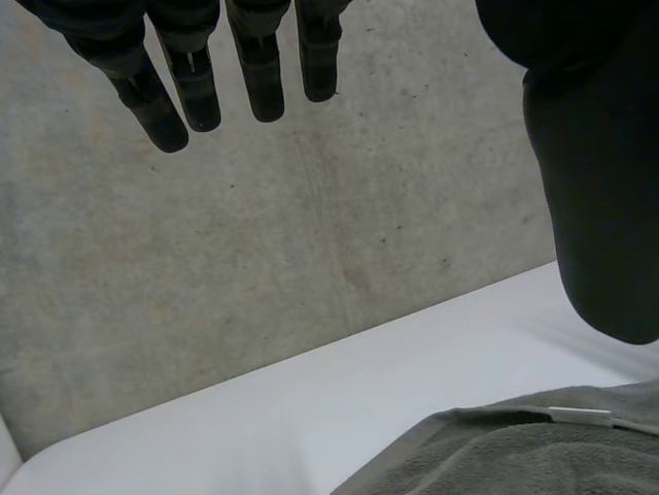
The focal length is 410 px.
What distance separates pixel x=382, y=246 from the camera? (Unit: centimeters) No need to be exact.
I'd estimate 75 cm.
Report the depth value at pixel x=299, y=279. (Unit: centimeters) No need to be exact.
Approximately 71 cm.
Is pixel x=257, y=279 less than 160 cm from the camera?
yes
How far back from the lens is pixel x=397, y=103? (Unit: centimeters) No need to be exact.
The camera is 72 cm from pixel x=397, y=103.
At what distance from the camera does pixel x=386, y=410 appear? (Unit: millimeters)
It's about 503 mm away.
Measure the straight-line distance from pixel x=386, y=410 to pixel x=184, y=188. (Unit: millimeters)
My estimate is 448 mm.
